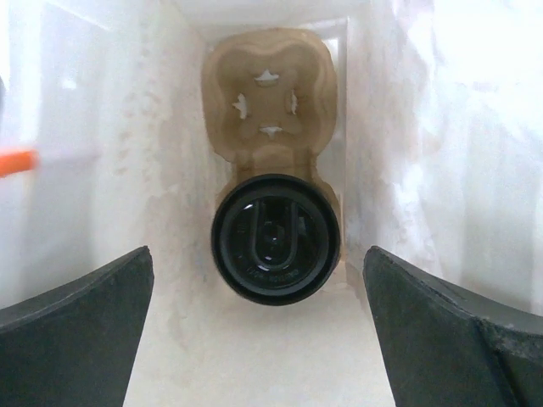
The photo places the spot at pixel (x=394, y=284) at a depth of 0.116 m.
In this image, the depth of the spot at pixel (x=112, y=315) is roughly 0.105 m.
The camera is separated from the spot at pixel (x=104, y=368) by 0.100 m.
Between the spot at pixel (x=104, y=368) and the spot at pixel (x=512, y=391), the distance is 0.097 m.
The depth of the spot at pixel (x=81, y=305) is 0.088 m.
